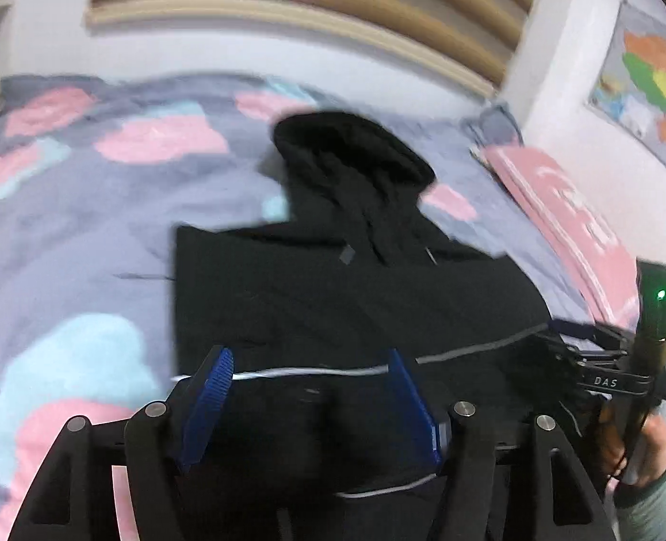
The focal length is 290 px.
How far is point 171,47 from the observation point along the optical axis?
53.5cm

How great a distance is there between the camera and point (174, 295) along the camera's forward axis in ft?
0.65

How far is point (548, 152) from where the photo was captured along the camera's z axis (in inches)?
36.45

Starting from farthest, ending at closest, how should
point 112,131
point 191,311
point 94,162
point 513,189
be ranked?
point 513,189 > point 112,131 > point 94,162 > point 191,311

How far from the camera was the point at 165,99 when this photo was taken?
1.717 feet

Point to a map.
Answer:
(653,89)

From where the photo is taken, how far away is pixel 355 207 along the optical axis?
374 mm

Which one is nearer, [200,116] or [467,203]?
[200,116]

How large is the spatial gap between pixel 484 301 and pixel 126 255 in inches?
14.90

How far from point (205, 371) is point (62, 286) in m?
0.23

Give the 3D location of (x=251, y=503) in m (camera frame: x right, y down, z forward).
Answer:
(-0.043, 0.130, 0.123)

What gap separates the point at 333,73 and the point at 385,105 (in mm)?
216

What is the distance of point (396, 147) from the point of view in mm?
445

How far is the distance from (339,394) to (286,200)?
0.919ft

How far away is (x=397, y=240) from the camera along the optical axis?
1.203 feet

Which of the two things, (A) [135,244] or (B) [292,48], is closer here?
(A) [135,244]

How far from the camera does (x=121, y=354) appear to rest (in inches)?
7.04

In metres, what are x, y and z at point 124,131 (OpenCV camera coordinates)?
(-0.368, -0.251, 0.391)
